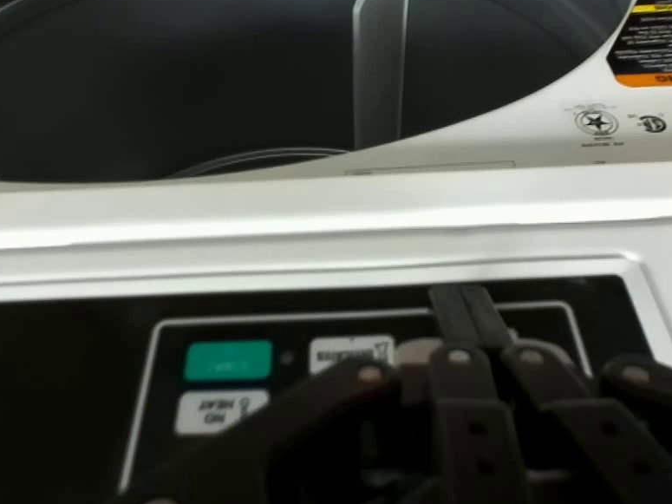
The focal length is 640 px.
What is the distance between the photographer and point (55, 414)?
0.168 meters

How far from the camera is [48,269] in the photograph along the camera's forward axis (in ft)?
0.663

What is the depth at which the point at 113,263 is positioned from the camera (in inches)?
7.99

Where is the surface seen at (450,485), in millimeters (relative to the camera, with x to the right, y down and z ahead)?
(15, 31, 84)

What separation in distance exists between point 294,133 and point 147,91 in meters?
0.202

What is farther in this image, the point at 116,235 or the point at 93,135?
the point at 93,135

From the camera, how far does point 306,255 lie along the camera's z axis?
0.201m

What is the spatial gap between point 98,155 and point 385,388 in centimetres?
75.9

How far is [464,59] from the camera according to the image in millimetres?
764

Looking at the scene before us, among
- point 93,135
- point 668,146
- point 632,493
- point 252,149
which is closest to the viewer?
point 632,493

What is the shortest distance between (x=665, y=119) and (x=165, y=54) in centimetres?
63.3

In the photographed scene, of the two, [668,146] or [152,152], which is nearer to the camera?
[668,146]

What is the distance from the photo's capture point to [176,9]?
741mm

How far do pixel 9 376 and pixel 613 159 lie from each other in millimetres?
228

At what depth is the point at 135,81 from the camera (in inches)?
30.49

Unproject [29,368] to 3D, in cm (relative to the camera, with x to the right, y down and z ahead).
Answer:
(-8.5, 3.2, 17.7)

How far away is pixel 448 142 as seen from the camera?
0.264 meters

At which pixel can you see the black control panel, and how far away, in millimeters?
(33, 432), 164 millimeters
